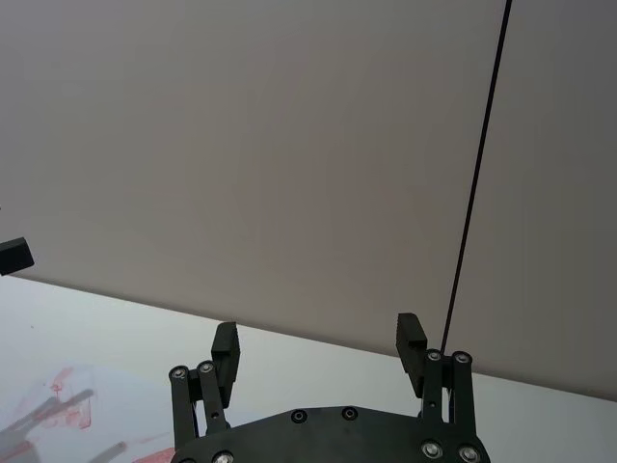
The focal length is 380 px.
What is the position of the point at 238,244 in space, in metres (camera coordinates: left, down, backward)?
(0.084, 0.015, -0.463)

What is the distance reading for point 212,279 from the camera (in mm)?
498

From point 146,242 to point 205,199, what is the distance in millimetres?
125

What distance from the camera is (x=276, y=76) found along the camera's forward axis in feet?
1.197

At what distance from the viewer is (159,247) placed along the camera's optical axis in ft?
1.655

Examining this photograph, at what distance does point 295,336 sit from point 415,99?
318 mm

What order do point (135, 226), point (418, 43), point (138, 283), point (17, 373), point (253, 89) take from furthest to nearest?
point (138, 283)
point (135, 226)
point (17, 373)
point (253, 89)
point (418, 43)

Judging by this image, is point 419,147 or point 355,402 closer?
point 419,147

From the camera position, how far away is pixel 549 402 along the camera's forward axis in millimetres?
385

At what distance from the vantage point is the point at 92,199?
507 millimetres

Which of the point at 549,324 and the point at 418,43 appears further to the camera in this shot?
the point at 549,324

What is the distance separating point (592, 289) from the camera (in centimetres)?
35.1

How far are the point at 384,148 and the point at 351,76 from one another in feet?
0.235

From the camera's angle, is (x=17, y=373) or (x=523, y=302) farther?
(x=17, y=373)

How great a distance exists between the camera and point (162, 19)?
377mm

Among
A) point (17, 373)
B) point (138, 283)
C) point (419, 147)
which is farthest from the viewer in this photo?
point (138, 283)

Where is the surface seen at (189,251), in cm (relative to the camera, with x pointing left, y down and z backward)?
(15.3, 2.5, -49.1)

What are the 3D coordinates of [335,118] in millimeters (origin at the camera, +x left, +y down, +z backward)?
(-26, -109, -364)

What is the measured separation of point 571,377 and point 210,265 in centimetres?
42.7

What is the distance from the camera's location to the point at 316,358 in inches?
17.65

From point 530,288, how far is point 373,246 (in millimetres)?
158

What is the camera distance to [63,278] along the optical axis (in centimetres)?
59.6

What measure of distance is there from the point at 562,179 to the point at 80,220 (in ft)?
1.893
